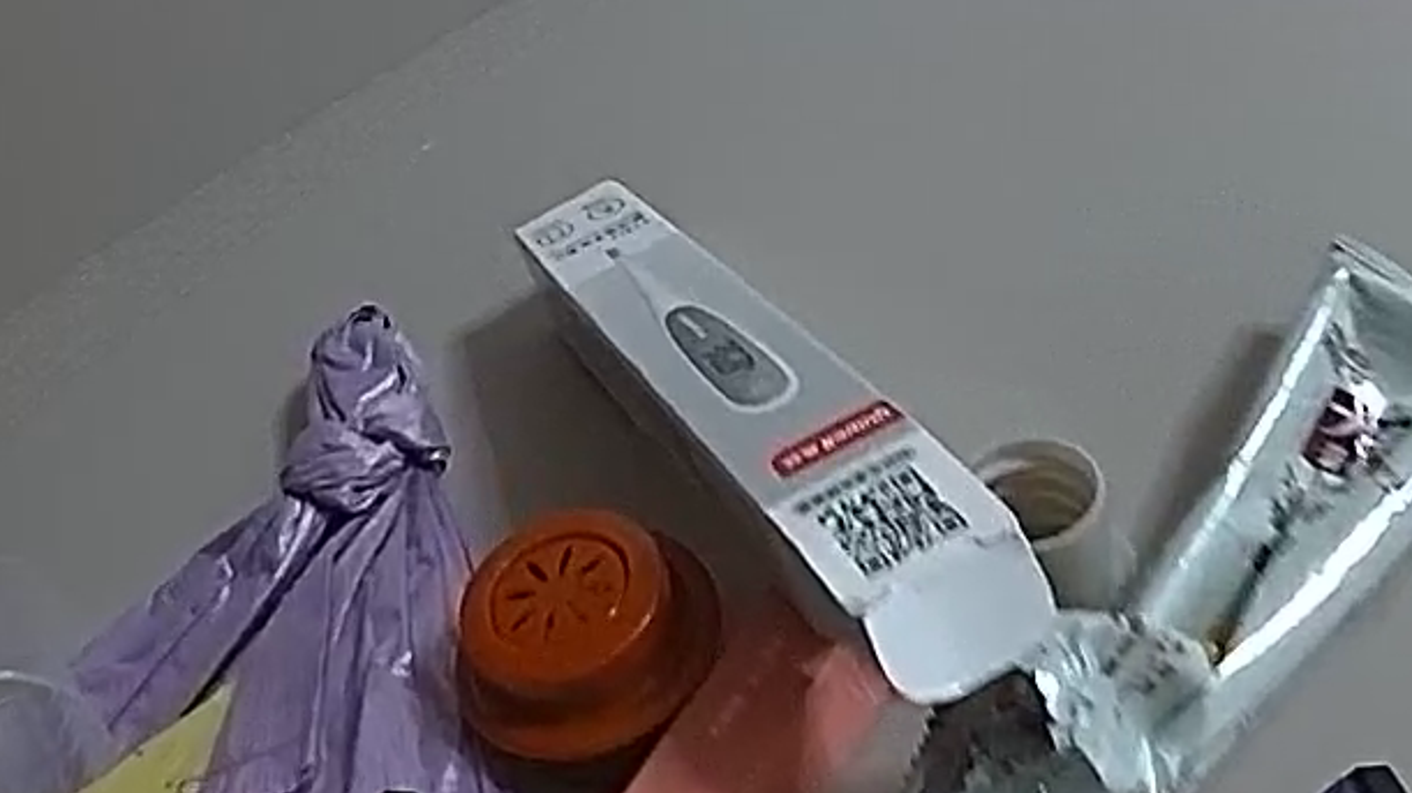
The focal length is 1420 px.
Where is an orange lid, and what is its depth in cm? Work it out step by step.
Pixel: (585, 620)
Edge pixels: (458, 635), (719, 635)
Apparent size = 719 - 458 = 261 px
Physical size ≈ 4.2 cm
Depth = focal length × physical size / apparent size = 1420 × 4.2 / 261 = 22.9 cm
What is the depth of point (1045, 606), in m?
0.18
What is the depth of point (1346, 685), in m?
0.21
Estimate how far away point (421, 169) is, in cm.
39.1
